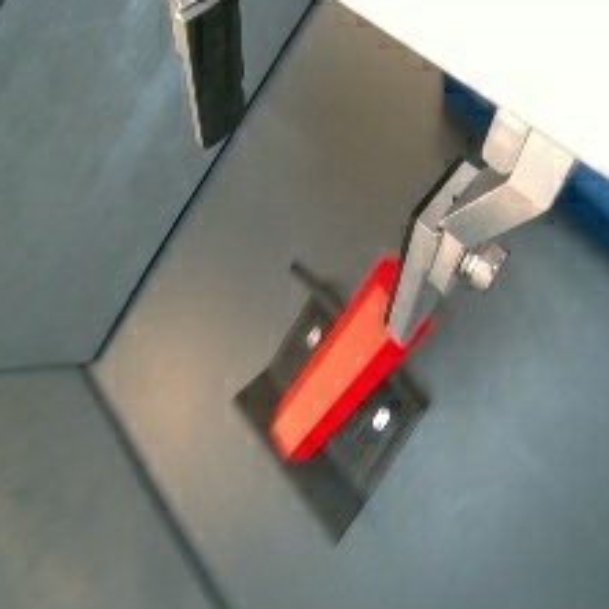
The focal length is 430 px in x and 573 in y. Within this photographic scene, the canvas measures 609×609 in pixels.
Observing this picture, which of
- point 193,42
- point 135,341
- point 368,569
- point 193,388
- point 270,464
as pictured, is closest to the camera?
point 193,42

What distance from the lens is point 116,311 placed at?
44.6cm

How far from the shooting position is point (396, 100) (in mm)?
383

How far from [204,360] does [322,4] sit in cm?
28.7

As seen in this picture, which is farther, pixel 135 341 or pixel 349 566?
pixel 135 341

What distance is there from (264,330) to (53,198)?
227 millimetres

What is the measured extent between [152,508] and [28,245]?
0.751 feet

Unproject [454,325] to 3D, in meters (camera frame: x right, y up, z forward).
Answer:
(0.120, -0.012, 0.351)

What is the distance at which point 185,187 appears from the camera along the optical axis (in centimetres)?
42.9

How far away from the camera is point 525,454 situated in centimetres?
32.7

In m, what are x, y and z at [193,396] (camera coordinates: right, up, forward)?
(-0.109, -0.068, 0.417)

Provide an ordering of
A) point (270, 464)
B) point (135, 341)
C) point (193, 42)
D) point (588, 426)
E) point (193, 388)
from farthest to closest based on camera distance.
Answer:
point (135, 341)
point (193, 388)
point (270, 464)
point (588, 426)
point (193, 42)

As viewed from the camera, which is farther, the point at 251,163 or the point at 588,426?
the point at 251,163

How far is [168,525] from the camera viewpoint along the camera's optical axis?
40.6cm

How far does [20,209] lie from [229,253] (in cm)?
20.3

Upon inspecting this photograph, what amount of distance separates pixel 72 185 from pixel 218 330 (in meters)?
0.18

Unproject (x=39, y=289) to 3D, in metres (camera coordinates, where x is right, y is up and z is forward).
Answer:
(-0.270, 0.011, 0.420)

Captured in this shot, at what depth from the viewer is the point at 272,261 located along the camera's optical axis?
40.5cm

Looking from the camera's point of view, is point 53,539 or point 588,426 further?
point 53,539

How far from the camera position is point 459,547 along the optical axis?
1.096ft

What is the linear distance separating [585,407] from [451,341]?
9.7cm

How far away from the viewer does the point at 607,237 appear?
0.997 feet

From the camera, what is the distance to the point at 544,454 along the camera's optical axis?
12.72 inches
